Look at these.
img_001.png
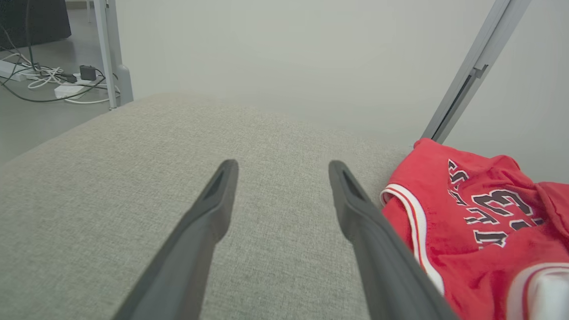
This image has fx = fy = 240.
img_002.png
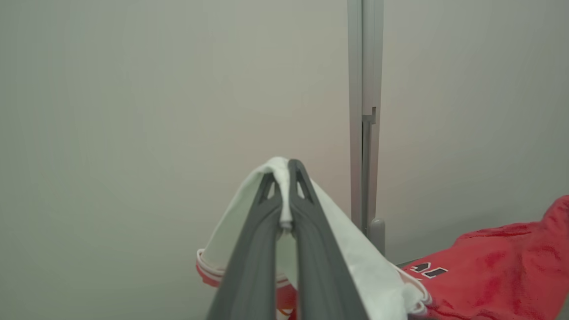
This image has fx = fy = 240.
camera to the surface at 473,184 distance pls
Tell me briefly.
Maybe 0.599 m.
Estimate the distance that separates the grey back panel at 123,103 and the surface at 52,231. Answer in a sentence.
It's about 0.247 m.
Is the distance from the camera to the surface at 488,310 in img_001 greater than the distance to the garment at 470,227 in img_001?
No.
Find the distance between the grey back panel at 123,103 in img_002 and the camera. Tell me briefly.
0.356 m from the camera.
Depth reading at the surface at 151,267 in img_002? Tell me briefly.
Roughly 0.461 m from the viewpoint.
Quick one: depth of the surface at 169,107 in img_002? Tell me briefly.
Roughly 0.373 m.
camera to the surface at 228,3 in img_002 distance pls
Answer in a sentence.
The depth is 0.344 m.
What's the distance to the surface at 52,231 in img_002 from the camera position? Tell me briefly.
Close to 0.392 m.
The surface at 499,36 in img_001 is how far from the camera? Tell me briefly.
0.522 m, roughly.
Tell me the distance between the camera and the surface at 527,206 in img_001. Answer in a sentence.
I'd say 0.285 m.
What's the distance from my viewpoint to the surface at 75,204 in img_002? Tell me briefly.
0.387 m, roughly.
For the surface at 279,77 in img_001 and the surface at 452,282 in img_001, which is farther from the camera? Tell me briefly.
The surface at 279,77 in img_001.
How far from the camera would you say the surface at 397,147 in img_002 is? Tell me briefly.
Roughly 0.507 m from the viewpoint.
